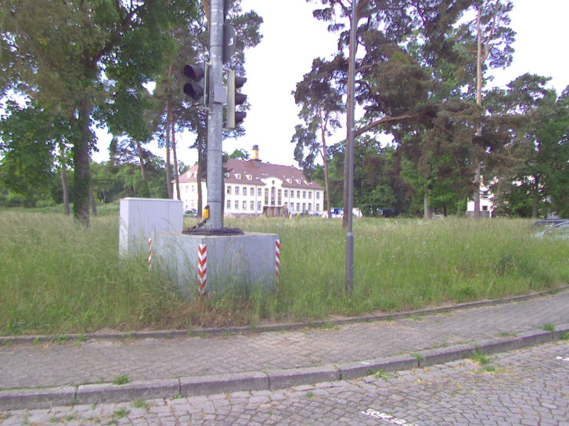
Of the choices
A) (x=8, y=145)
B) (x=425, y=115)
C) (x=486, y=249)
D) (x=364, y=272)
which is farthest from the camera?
(x=425, y=115)

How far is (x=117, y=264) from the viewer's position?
583 centimetres

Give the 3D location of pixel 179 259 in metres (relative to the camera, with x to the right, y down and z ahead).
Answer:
(-1.40, 0.59, 5.94)

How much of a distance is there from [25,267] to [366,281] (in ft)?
16.2

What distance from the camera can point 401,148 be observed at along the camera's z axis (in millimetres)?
21846

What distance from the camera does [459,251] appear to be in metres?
9.19

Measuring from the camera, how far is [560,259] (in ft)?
36.4

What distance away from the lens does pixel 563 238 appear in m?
12.4

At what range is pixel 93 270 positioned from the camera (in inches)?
234

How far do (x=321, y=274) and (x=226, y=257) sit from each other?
181cm

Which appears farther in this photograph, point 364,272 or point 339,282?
point 364,272

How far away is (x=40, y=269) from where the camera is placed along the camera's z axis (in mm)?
5781

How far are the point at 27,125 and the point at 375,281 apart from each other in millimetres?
13578

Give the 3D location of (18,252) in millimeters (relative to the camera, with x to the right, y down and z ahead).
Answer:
(-3716, 535, 6077)

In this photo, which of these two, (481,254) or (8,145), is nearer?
(481,254)

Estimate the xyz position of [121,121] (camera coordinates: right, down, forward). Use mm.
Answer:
(-6790, -3659, 18414)

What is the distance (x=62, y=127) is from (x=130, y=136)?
384 centimetres

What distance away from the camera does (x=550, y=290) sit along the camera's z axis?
357 inches

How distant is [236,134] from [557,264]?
5182 cm

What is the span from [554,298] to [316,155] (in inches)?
2639

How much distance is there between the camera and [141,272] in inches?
221

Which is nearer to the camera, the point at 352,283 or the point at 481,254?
the point at 352,283

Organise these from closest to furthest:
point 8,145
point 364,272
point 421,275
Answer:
point 364,272
point 421,275
point 8,145
